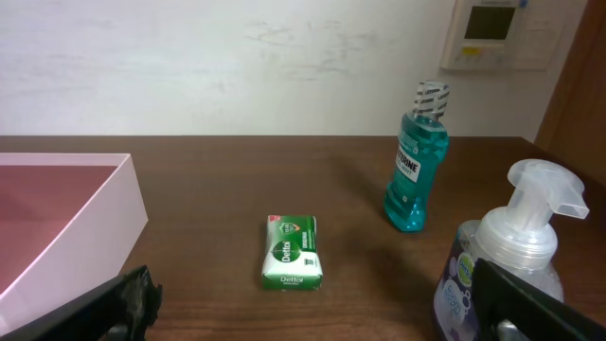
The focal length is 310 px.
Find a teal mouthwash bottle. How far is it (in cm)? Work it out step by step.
Pixel: (421, 136)
Endpoints: (403, 231), (436, 81)
Size in the image = sqrt((436 - 403)^2 + (231 - 81)^2) = 154 px
Real size: about 17.8 cm
Depth = focal length * real size / size in the image = 310 * 17.8 / 154 = 35.8 cm
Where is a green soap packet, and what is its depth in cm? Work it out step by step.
Pixel: (291, 264)
Endpoints: (266, 252), (316, 252)
Size in the image = 316 - 266 = 50 px
Real size: about 4.9 cm
Depth = focal length * real size / size in the image = 310 * 4.9 / 50 = 30.4 cm
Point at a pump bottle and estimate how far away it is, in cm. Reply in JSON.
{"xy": [512, 240], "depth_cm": 19.2}
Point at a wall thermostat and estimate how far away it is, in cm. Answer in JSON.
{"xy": [487, 19], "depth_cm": 54.6}
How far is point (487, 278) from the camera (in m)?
0.08
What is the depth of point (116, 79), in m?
0.55
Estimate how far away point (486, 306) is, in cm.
7.8
